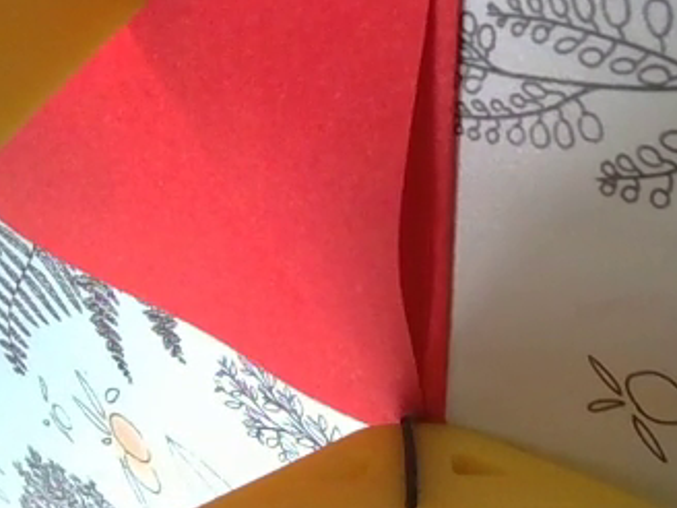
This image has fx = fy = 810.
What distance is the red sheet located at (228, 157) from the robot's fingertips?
approx. 41 millimeters
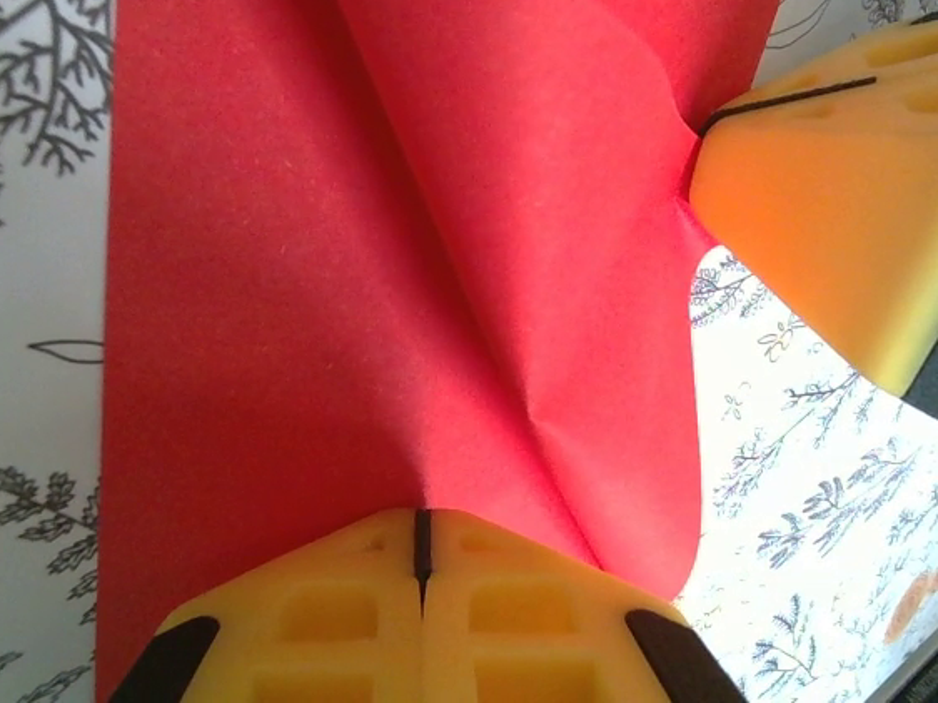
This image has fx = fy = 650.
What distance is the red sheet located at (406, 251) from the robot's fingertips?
approx. 44 millimeters
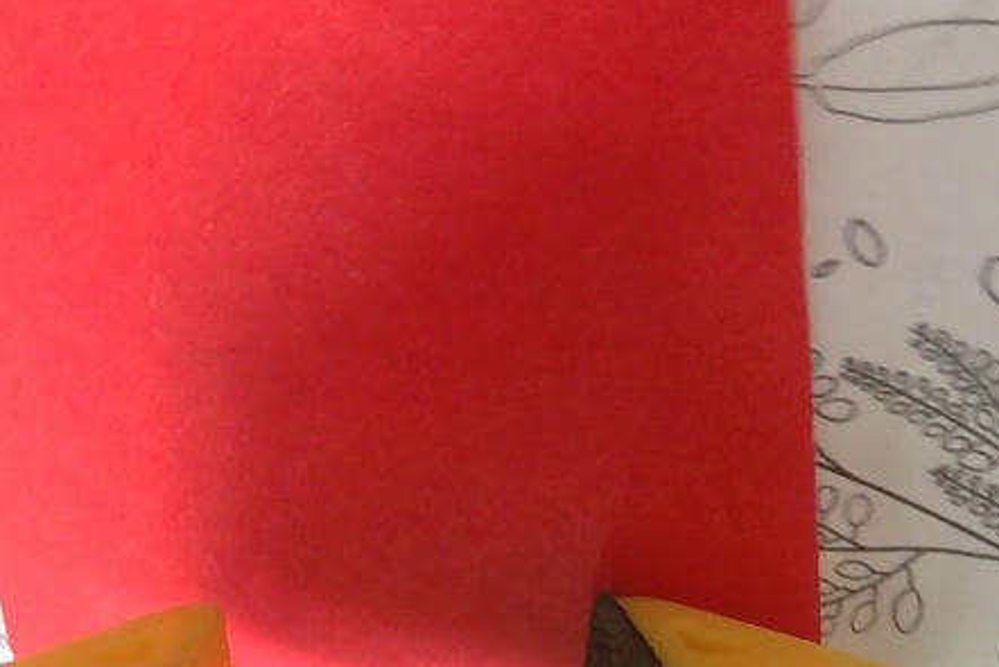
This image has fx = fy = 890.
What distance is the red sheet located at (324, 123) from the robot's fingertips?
approx. 54 millimeters
